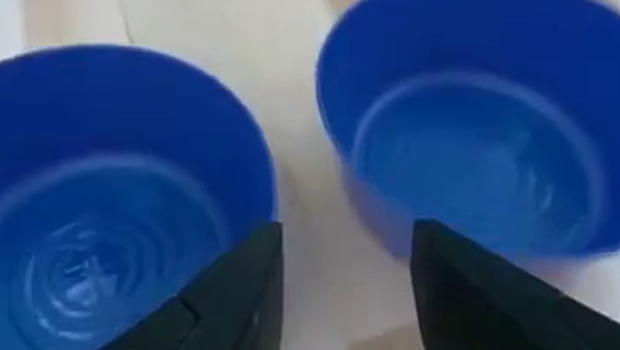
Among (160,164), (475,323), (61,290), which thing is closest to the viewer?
(475,323)

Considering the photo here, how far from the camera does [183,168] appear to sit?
211 millimetres

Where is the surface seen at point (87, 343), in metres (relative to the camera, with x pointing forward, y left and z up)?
(0.186, 0.069, -0.052)

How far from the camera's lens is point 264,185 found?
176 millimetres

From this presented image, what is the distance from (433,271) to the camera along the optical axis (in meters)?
0.095

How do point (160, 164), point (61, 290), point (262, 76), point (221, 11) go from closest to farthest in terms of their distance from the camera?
point (61, 290), point (160, 164), point (262, 76), point (221, 11)

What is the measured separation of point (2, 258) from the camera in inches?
7.83

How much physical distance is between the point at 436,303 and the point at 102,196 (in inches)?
6.00

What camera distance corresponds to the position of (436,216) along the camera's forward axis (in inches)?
8.62

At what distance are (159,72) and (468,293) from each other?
0.461 feet

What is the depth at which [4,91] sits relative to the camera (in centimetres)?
19.2

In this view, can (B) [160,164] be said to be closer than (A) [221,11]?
Yes

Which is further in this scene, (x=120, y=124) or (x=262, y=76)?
(x=262, y=76)

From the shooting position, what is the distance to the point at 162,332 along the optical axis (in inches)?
2.57

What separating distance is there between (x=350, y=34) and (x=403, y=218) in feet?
0.254

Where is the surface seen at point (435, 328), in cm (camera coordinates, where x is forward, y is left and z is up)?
(9.5, -2.0, -2.4)

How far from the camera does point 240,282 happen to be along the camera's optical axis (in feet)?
0.260

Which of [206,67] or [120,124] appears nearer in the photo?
[120,124]

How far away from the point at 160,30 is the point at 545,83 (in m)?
0.167

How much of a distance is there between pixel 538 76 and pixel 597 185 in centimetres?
4.8

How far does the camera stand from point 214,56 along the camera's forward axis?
258 millimetres

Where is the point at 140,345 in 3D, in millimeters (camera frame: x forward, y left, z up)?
(63, 18, -18)

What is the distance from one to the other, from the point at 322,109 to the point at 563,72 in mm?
108
